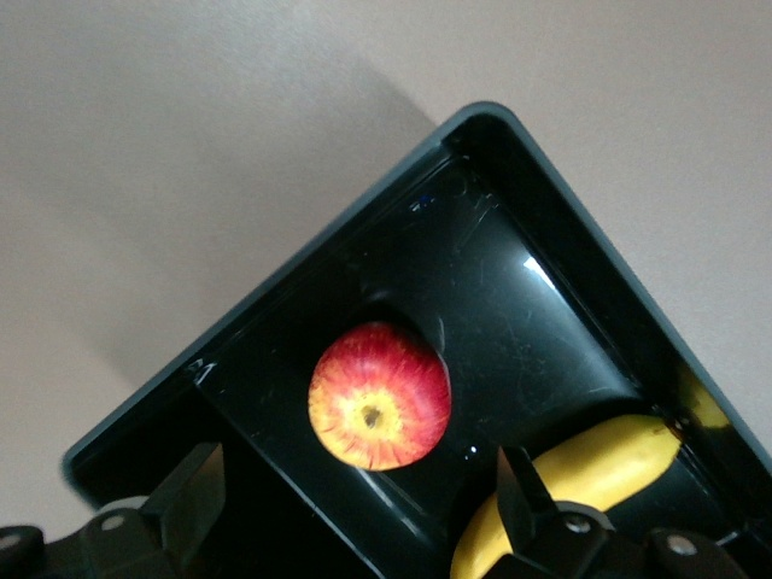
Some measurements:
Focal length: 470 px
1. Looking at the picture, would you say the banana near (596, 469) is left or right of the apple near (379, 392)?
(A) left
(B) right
B
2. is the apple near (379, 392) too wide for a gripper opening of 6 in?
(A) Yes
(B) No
B
